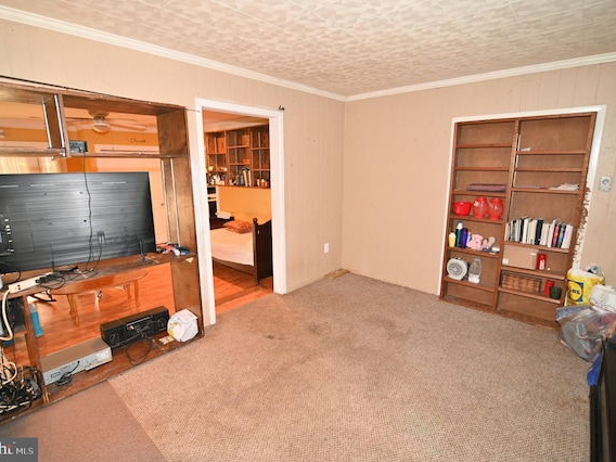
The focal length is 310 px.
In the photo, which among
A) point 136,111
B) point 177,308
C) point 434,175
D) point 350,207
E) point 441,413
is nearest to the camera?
point 441,413

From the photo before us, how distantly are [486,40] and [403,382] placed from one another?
266cm

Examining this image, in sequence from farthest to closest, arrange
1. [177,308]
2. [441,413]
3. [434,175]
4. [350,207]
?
[350,207] → [434,175] → [177,308] → [441,413]

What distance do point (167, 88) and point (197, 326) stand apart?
2135 millimetres

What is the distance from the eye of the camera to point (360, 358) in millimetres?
2587

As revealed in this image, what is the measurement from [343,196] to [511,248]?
222 centimetres

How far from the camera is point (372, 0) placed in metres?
1.79

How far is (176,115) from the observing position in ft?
8.66

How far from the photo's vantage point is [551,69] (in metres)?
2.86

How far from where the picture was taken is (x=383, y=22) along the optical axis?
2049 mm

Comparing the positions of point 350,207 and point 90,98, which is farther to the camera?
point 350,207

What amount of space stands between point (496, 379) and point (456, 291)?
1.64 m

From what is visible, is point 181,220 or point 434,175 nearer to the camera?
point 181,220

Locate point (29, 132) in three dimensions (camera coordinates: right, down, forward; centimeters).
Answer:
(-466, -164, 520)

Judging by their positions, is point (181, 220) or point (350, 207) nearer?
point (181, 220)

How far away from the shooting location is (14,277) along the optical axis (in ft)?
7.18

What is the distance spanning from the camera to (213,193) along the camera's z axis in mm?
6867

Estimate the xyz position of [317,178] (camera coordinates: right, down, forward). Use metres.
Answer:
(0.13, -0.71, 4.16)

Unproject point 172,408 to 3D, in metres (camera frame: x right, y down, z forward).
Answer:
(-0.90, 1.18, 2.06)

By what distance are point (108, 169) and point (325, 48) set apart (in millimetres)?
5019

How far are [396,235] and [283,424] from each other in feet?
9.19

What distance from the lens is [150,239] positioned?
2.60 m

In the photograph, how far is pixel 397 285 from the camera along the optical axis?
4.15 meters
